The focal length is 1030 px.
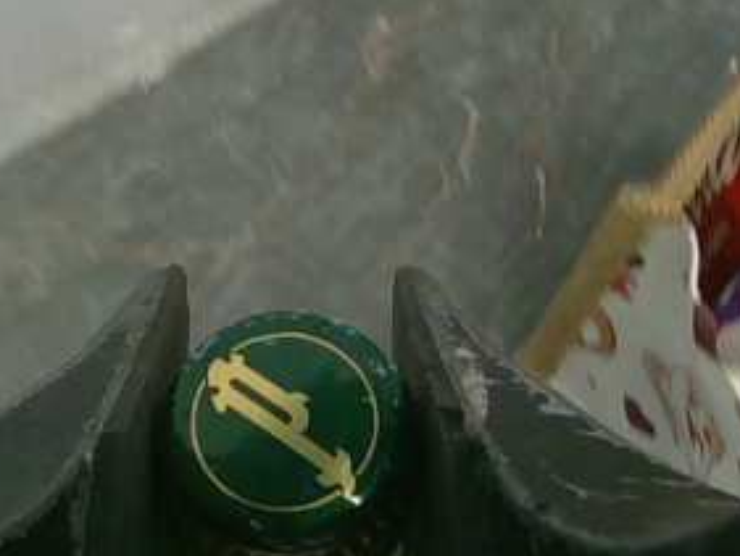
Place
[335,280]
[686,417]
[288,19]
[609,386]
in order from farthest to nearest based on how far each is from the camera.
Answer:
[288,19] → [335,280] → [609,386] → [686,417]

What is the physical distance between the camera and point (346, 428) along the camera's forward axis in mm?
99

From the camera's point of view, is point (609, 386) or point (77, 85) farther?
point (77, 85)

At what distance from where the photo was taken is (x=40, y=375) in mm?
398

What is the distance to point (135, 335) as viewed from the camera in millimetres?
118

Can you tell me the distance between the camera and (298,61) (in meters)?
0.466

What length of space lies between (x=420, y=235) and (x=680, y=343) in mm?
156

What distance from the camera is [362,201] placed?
0.435 metres

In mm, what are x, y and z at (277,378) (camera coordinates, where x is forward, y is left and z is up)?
(101, 9, -10)

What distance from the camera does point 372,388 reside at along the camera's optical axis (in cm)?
10.2

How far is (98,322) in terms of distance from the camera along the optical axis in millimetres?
408

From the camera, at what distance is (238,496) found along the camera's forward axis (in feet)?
0.314

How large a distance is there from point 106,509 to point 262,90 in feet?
1.313

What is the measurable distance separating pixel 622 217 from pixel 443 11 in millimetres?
245

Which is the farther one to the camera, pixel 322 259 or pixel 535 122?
pixel 535 122

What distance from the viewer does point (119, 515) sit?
70 millimetres

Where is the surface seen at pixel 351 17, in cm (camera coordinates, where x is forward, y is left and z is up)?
(47.8, 0.9, 12.3)

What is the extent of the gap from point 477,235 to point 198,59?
15.3 cm

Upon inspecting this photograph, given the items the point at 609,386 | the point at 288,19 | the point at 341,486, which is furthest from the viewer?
the point at 288,19

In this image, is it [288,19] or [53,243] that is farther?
[288,19]

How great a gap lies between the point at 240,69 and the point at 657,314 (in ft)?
0.784

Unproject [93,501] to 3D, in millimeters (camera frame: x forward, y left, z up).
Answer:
(76, 20, -16)

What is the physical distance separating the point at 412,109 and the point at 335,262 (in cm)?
8.3
